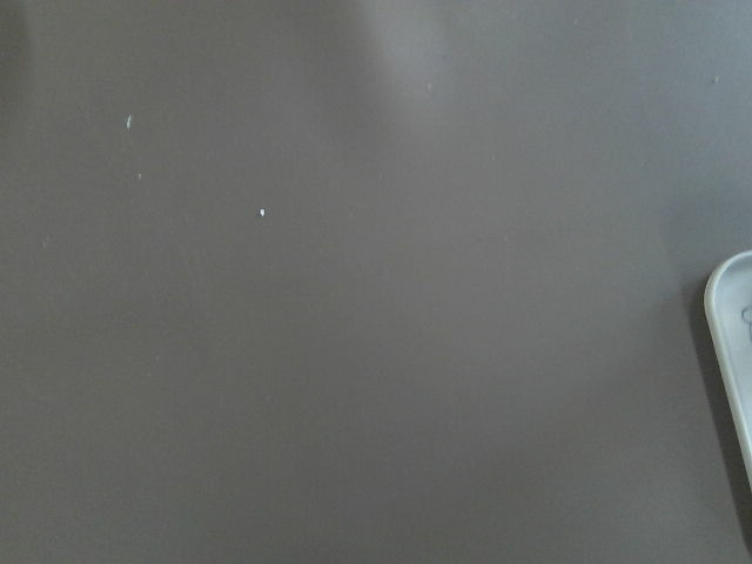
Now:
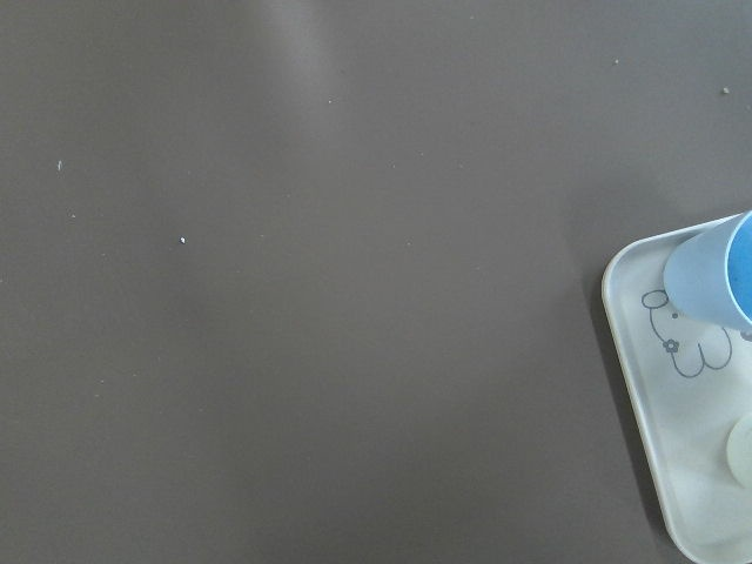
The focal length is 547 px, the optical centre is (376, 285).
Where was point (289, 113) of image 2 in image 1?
[386, 90]
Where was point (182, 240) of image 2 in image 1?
[261, 212]
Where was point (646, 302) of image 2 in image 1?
[746, 317]
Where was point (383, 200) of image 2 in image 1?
[480, 189]
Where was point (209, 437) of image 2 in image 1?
[276, 435]
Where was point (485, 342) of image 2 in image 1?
[582, 348]
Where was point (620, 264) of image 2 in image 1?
[724, 277]
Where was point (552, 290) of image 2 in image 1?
[652, 298]
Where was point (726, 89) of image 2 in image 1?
out of view
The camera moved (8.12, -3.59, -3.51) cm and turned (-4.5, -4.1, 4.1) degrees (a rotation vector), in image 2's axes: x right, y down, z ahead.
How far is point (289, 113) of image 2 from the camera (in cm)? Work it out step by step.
In image 1: (386, 90)
Lens distortion: small
Without the rotation = (386, 90) rotated by (4.5, 4.1, -4.1) degrees = (410, 38)
Shift in x = 410 - 289 = 121 px
Pixels from centre = 410 - 376 = 34 px
Depth = (focal length * move right - pixels from centre * move ahead) / shift = (547 * 8.12 - 34 * (-3.51)) / 121 = (4441.64 - (-119.34)) / 121 = 4560.98 / 121 = 37.7 cm
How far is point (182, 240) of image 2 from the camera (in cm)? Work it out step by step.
In image 1: (261, 212)
Lens distortion: small
Without the rotation = (261, 212) rotated by (4.5, 4.1, -4.1) degrees = (294, 176)
Shift in x = 294 - 182 = 112 px
Pixels from centre = 294 - 376 = -82 px
Depth = (focal length * move right - pixels from centre * move ahead) / shift = (547 * 8.12 - (-82) * (-3.51)) / 112 = (4441.64 - 287.82) / 112 = 4153.82 / 112 = 37.1 cm
